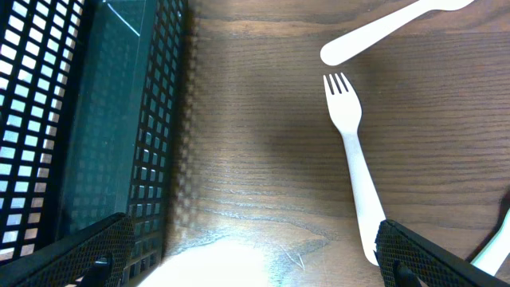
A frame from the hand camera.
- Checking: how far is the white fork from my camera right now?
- about 21.4 cm
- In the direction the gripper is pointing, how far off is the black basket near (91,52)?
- about 19.9 cm
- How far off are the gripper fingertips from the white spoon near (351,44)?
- about 20.5 cm
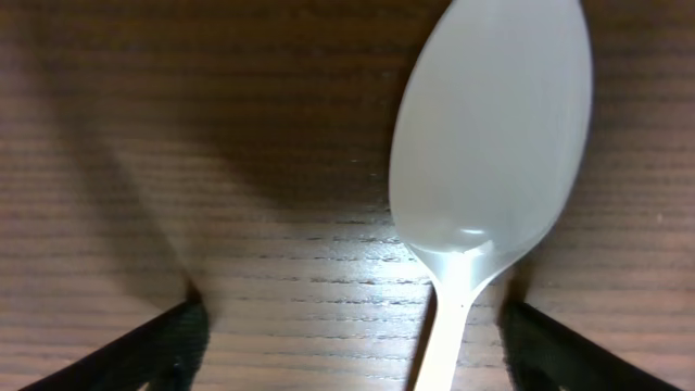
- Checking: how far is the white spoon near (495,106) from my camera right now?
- about 6.5 cm
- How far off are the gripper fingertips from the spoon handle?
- about 3.4 cm
